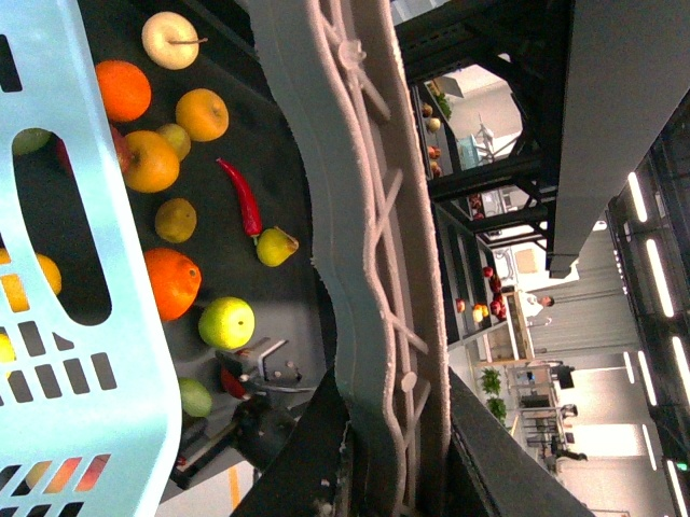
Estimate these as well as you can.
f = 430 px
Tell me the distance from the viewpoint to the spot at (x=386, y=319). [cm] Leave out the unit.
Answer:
6.3
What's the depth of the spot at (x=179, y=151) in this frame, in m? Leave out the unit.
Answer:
0.626
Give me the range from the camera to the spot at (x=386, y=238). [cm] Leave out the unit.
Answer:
6.6
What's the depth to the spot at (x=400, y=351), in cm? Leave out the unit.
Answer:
6.6
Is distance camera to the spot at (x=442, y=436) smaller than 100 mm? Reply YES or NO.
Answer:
YES
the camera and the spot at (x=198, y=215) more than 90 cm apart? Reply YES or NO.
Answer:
NO
